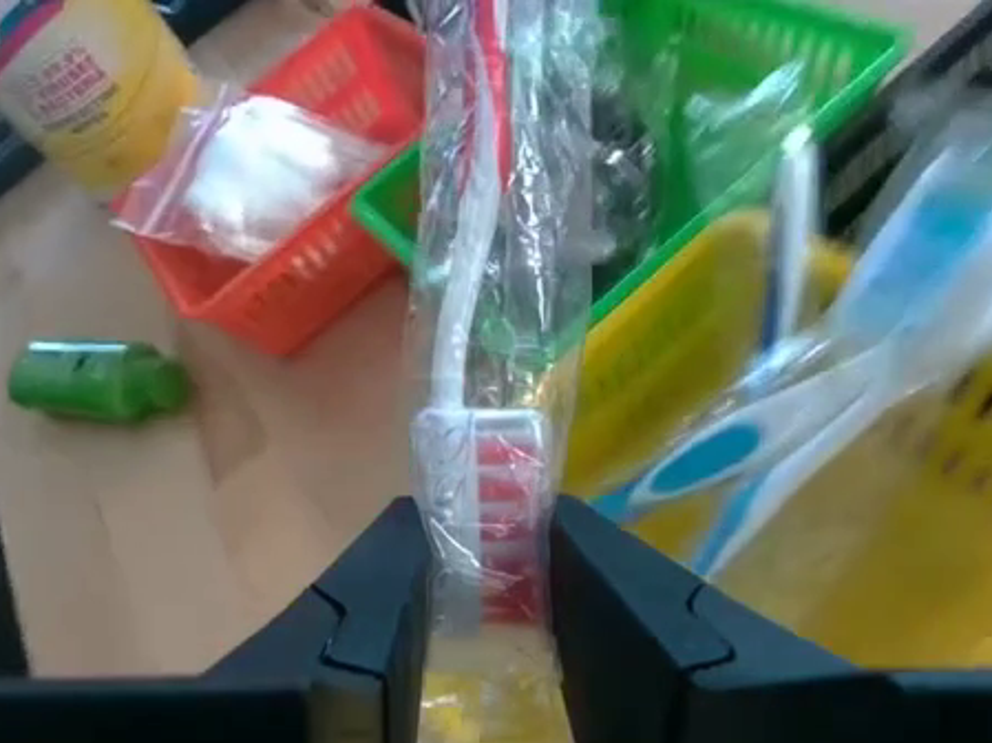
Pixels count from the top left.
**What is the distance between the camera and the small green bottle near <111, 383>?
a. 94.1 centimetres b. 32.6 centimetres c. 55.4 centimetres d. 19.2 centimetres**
b.

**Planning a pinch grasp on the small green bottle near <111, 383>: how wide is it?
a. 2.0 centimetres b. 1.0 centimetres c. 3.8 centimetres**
c.

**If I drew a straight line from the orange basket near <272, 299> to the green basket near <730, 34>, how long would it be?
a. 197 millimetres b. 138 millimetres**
a.

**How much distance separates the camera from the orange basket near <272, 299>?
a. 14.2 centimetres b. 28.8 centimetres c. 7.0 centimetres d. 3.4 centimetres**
b.

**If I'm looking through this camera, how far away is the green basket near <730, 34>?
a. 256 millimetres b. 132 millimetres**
a.

